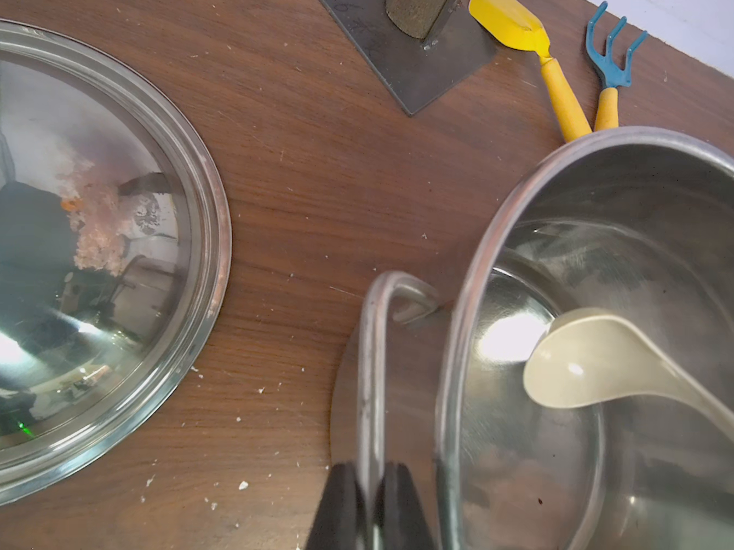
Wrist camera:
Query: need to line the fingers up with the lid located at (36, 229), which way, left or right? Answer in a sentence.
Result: Relative to the gripper, the lid located at (36, 229) is on the left.
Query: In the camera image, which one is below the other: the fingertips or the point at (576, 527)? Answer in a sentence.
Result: The point at (576, 527) appears below the fingertips in the camera image.
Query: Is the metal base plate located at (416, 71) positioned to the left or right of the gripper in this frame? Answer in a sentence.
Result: Relative to the end effector, the metal base plate falls on the right.
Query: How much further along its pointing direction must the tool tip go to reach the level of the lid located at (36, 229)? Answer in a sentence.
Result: Moving straight along its axis, the tool tip reaches the level of the lid located at (36, 229) after 14.3 cm.
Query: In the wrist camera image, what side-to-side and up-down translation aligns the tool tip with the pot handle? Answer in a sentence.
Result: To center the pot handle on the tool axis, the gripper moves 0.0 cm to the right and 1.2 cm up.
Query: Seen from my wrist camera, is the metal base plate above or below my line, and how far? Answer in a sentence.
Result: To line the gripper up with the metal base plate in its own frame, it must move 7.1 cm up.
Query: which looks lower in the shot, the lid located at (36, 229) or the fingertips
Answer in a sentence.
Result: In the shot, the fingertips appear lower than the lid located at (36, 229).
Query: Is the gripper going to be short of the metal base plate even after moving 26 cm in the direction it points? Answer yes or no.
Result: Yes
